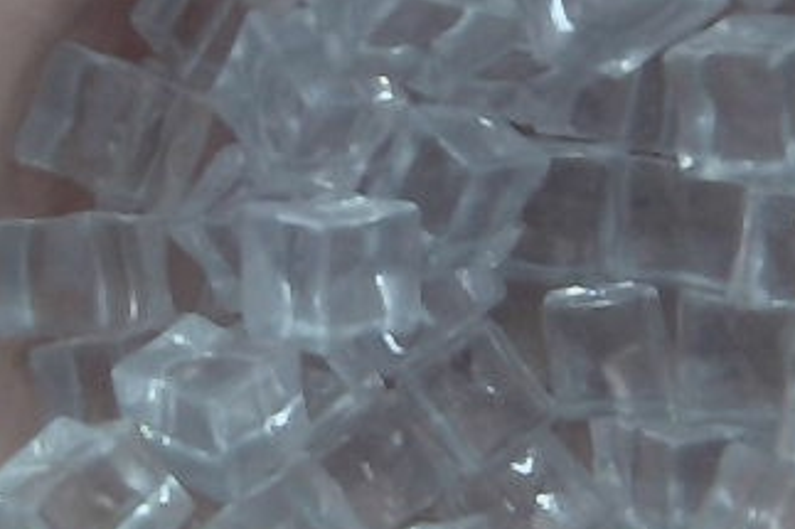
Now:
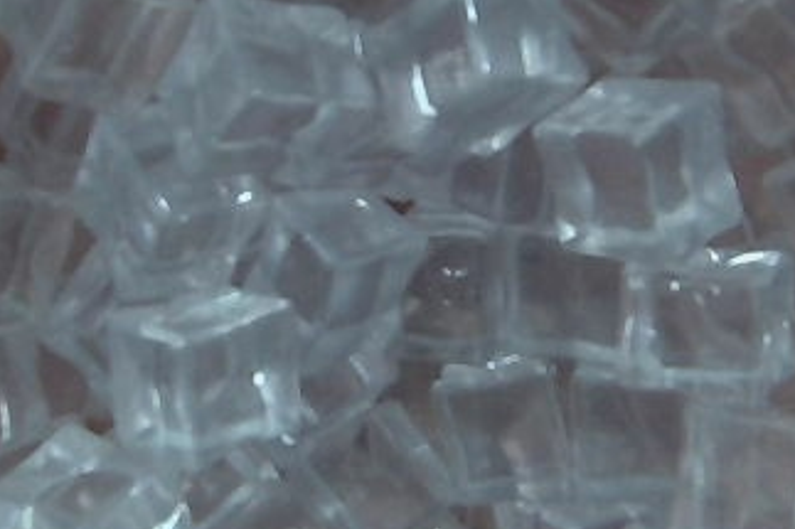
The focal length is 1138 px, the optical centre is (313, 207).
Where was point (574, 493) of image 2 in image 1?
[677, 411]
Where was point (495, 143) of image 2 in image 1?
[626, 65]
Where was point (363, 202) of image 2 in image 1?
[486, 121]
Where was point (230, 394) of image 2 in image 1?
[352, 294]
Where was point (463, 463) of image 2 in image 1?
[566, 382]
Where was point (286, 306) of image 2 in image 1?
[415, 209]
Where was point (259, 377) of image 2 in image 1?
[380, 280]
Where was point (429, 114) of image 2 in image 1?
[567, 30]
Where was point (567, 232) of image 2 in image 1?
[685, 161]
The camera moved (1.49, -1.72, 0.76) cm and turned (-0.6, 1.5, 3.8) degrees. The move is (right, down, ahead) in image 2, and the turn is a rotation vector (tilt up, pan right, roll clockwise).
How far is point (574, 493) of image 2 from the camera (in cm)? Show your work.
In image 1: (677, 411)
Lens distortion: small
Corrected for the turn = (677, 411) rotated by (0.6, -1.5, -3.8) degrees = (656, 374)
Parallax in y = 374 - 493 = -119 px
Pixels from centre = 374 - 207 = 167 px
Depth = (focal length * move down - pixels from centre * move ahead) / parallax = (1138 * (-1.72) - 167 * 0.76) / (-119) = (-1957.36 - 126.92) / (-119) = -2084.28 / (-119) = 17.5 cm
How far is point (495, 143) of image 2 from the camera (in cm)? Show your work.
In image 1: (626, 65)
Lens distortion: small
Corrected for the turn = (626, 65) rotated by (0.6, -1.5, -3.8) degrees = (584, 35)
Parallax in y = 35 - 143 = -108 px
Pixels from centre = 35 - 207 = -172 px
Depth = (focal length * move down - pixels from centre * move ahead) / parallax = (1138 * (-1.72) - (-172) * 0.76) / (-108) = (-1957.36 - (-130.72)) / (-108) = -1826.64 / (-108) = 16.9 cm
